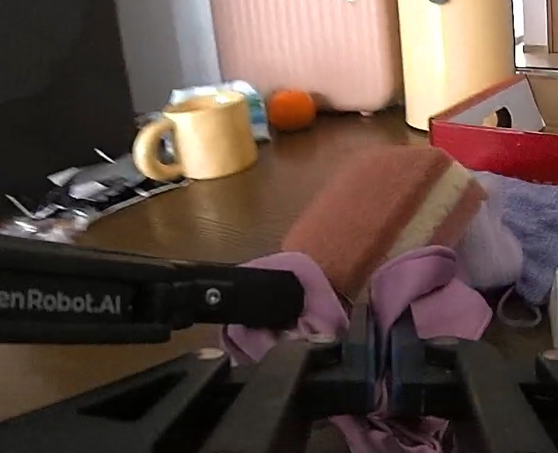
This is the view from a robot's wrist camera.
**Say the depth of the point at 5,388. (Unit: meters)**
It's 0.283 m away.

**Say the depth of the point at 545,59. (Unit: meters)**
It's 4.221 m away.

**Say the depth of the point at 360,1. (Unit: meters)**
It's 0.611 m away.

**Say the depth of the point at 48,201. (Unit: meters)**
It's 0.519 m away.

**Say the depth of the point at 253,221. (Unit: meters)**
It's 0.444 m away.

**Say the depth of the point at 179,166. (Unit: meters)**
It's 0.567 m away.

